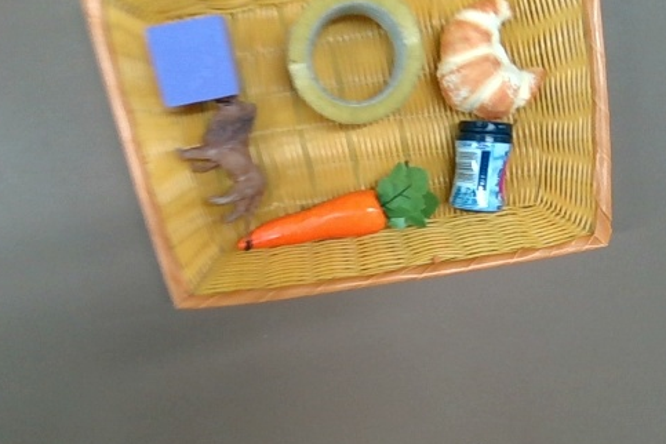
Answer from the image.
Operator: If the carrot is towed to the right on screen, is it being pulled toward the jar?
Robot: yes
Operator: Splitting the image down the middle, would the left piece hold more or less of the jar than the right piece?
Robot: less
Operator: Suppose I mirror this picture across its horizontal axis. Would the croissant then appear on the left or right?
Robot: right
